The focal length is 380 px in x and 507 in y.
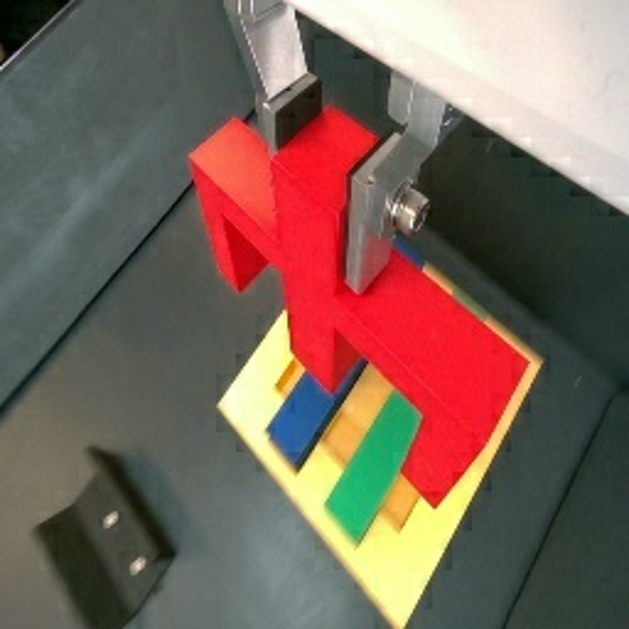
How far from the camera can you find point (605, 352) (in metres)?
0.397

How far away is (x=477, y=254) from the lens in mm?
455

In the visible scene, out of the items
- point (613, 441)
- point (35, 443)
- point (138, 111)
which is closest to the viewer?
point (613, 441)

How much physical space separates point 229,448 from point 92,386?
191 millimetres

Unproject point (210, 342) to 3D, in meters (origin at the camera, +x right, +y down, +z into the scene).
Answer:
(-0.121, 0.027, 0.476)

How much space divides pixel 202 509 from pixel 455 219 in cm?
38.1

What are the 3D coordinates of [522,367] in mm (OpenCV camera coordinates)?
(71, 13, 127)

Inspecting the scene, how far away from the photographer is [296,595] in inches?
15.17

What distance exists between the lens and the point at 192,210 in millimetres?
537

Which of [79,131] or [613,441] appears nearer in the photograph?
[613,441]

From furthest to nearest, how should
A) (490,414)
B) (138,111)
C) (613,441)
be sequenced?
(138,111) > (613,441) > (490,414)

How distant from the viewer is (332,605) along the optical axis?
1.243 ft

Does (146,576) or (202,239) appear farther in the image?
(202,239)

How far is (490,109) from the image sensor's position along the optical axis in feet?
0.215

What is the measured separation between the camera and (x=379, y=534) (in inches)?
13.54

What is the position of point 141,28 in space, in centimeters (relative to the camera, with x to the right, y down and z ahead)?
(-21.9, -28.3, 50.0)

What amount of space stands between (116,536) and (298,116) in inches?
16.53

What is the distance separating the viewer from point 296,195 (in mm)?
129

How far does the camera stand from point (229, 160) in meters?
0.174

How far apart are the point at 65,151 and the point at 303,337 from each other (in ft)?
1.483

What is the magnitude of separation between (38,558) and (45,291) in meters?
0.236

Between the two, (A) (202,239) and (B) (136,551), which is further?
(A) (202,239)

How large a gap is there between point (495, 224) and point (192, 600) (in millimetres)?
436
